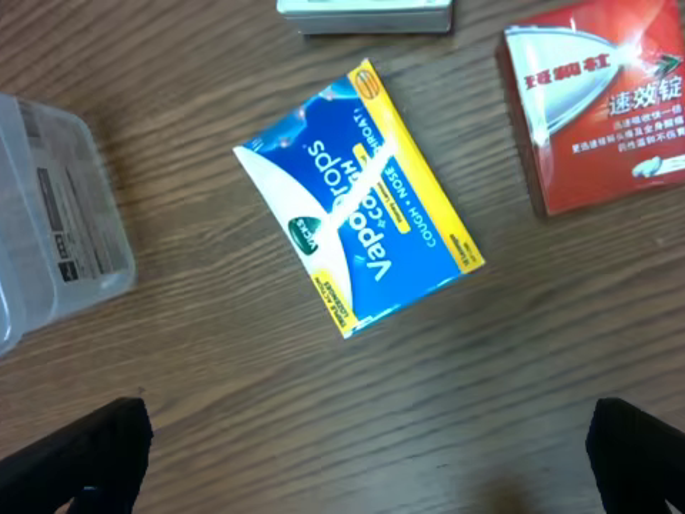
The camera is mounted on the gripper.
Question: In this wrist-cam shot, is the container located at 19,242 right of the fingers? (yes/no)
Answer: no

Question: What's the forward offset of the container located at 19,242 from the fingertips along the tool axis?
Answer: 10.7 cm

